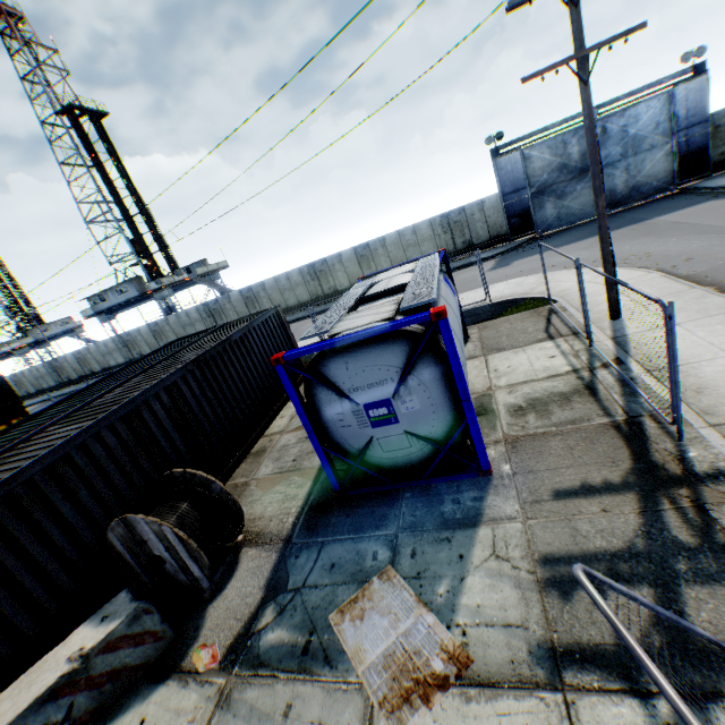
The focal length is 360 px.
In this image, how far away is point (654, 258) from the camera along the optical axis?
13250 mm

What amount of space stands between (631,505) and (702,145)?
27.8 meters

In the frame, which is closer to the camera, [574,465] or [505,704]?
[505,704]

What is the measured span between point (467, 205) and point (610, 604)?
25899mm

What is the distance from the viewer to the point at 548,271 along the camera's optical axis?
1652 cm

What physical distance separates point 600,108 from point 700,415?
24779 mm

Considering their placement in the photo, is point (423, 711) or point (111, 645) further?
point (111, 645)

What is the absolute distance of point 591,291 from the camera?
471 inches

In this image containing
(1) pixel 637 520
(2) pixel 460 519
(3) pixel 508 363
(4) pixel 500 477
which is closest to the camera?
(1) pixel 637 520

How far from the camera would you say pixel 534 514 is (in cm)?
516

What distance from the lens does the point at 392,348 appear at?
5727 millimetres

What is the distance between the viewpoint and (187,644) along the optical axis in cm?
524

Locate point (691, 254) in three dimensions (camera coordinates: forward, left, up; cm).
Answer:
(1238, -1124, 370)

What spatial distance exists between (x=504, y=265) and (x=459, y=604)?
769 inches

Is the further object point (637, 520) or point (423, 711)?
point (637, 520)

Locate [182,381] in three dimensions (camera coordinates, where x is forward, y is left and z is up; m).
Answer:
(8.59, 4.25, -0.44)

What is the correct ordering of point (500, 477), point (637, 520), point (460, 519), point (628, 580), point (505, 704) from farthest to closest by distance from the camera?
point (500, 477)
point (460, 519)
point (637, 520)
point (628, 580)
point (505, 704)

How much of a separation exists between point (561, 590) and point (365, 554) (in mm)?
2664

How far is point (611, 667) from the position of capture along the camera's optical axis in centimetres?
340

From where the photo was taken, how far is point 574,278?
543 inches

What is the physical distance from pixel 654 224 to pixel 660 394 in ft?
51.4

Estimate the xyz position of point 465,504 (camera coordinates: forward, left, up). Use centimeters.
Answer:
(576, -163, -226)

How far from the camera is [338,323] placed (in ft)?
23.0
